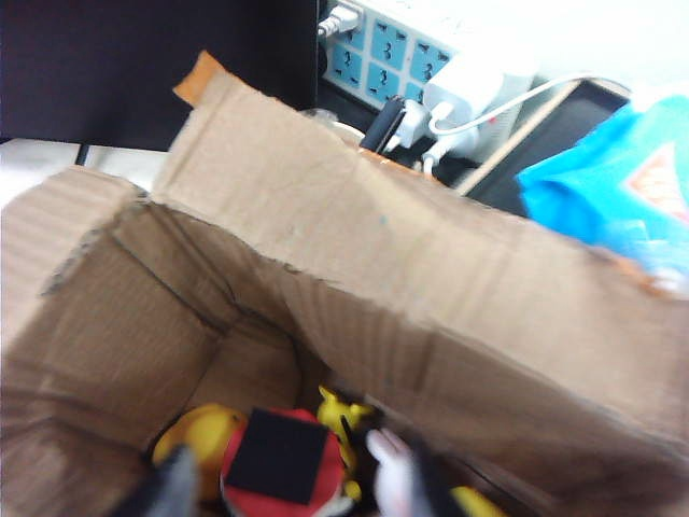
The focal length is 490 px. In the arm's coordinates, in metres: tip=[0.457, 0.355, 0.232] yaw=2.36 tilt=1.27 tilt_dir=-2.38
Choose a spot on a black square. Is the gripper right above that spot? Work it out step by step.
Black square: at (280, 462)
Spot straight below the gripper: (302, 487)
Gap right in the picture: about -0.010 m
Gap up in the picture: about 0.032 m
Picture right, in the arm's axes = (cos(yaw), sin(yaw)) = (cos(2.36), sin(2.36)) = (-0.710, 0.704)
Picture up, in the arm's axes = (-sin(yaw), cos(yaw)) = (-0.704, -0.710)
Move = gap right * picture right + gap up * picture up = -0.010 * (-0.710, 0.704) + 0.032 * (-0.704, -0.710) = (-0.015, -0.030) m
Goal = tip + move = (0.457, 0.355) + (-0.015, -0.030) = (0.442, 0.325) m
Distance to move = sqrt((-0.015)^2 + (-0.030)^2) = 0.034 m
Lined up (within 0.02 m)? 0.034 >= 0.02, so no
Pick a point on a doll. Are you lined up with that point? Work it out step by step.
Doll: at (338, 415)
Spot straight below the gripper: (302, 487)
Gap right in the picture: about 0.014 m
Gap up in the picture: about 0.067 m
Picture right, in the arm's axes = (cos(yaw), sin(yaw)) = (cos(2.36), sin(2.36)) = (-0.710, 0.704)
Picture up, in the arm's axes = (-sin(yaw), cos(yaw)) = (-0.704, -0.710)
Move = gap right * picture right + gap up * picture up = 0.014 * (-0.710, 0.704) + 0.067 * (-0.704, -0.710) = (-0.057, -0.038) m
Goal = tip + move = (0.457, 0.355) + (-0.057, -0.038) = (0.400, 0.317) m
Distance to move = sqrt((-0.057)^2 + (-0.038)^2) = 0.069 m
Lined up (within 0.02 m)? 0.069 >= 0.02, so no
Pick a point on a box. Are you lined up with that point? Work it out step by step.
Box: at (355, 268)
Spot straight below the gripper: (302, 487)
Gap right in the picture: about 0.012 m
Gap up in the picture: about 0.071 m
Picture right, in the arm's axes = (cos(yaw), sin(yaw)) = (cos(2.36), sin(2.36)) = (-0.710, 0.704)
Picture up, in the arm's axes = (-sin(yaw), cos(yaw)) = (-0.704, -0.710)
Move = gap right * picture right + gap up * picture up = 0.012 * (-0.710, 0.704) + 0.071 * (-0.704, -0.710) = (-0.059, -0.042) m
Goal = tip + move = (0.457, 0.355) + (-0.059, -0.042) = (0.398, 0.313) m
Distance to move = sqrt((-0.059)^2 + (-0.042)^2) = 0.072 m
Lined up (within 0.02 m)? 0.072 >= 0.02, so no
